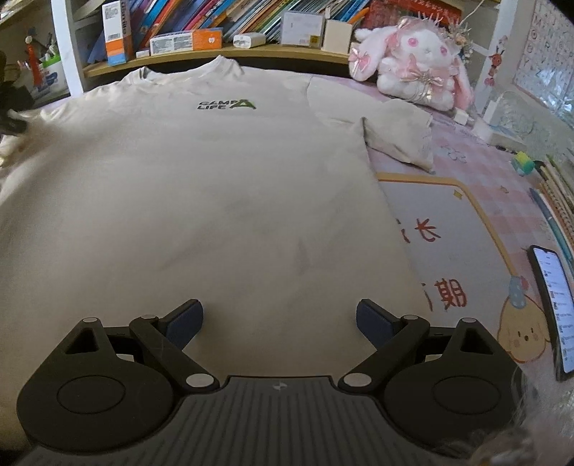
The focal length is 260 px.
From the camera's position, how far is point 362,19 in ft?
1.31

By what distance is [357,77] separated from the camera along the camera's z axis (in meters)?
0.41

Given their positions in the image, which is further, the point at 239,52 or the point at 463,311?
the point at 239,52

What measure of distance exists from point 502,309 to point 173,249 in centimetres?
27.5

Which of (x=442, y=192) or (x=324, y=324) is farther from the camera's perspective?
(x=442, y=192)

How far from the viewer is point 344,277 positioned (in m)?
0.17

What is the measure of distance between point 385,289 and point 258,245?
9.2 centimetres

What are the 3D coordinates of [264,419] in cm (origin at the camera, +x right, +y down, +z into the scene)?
(-0.3, 3.5, 4.5)

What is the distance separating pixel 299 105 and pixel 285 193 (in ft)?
0.61

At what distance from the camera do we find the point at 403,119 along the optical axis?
325 mm

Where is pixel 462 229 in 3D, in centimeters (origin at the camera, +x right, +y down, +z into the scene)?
(18.2, -1.0, 21.9)

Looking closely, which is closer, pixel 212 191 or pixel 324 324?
pixel 324 324

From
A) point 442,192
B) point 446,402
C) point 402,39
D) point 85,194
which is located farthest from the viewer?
point 402,39

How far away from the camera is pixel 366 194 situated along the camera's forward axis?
222 mm

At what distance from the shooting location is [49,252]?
0.17 m

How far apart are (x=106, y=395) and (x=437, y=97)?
544 mm

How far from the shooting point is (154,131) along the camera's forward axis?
27.7cm

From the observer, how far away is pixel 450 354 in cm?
5.9

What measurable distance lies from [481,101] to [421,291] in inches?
23.98

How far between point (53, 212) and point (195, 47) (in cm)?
40.9

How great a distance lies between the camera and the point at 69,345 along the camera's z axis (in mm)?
61

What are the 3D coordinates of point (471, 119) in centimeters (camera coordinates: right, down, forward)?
(37.6, -23.4, 38.3)

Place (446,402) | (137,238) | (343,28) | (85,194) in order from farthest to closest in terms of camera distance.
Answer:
(343,28), (85,194), (137,238), (446,402)
